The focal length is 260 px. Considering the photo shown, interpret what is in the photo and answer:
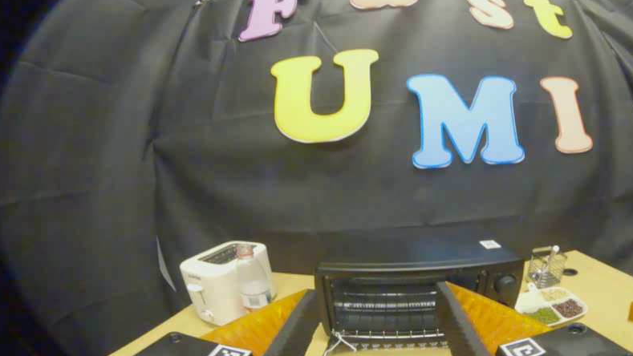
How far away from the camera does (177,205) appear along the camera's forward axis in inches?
34.23

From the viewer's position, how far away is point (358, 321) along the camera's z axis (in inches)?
17.61

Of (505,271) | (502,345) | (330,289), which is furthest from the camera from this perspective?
(330,289)

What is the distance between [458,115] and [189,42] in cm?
117.6

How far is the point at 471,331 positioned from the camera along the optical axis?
75 mm

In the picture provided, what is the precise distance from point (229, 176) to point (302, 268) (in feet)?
1.353

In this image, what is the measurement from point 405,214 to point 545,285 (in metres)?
0.470

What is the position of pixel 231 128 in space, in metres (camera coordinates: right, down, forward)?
(-0.293, -0.185, 0.824)

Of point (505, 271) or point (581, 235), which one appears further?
point (581, 235)

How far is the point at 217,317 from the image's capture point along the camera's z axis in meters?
0.471

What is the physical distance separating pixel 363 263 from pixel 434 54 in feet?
2.438

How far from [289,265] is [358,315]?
0.383m

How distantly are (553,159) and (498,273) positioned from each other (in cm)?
57.2

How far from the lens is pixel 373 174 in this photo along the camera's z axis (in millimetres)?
724

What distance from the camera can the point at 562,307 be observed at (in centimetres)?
28.2

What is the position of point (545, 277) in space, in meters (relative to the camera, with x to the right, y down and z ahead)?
(0.545, 0.292, 0.397)

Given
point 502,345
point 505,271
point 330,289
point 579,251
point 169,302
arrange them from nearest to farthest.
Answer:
point 502,345, point 505,271, point 330,289, point 579,251, point 169,302

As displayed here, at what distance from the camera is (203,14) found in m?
0.942

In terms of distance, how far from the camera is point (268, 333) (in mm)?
97

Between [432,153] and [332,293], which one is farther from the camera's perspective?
[432,153]

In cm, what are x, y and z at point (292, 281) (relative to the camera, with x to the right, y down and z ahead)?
(-8.8, 36.6, 75.1)

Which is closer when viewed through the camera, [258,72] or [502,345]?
[502,345]

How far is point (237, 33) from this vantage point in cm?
88.1
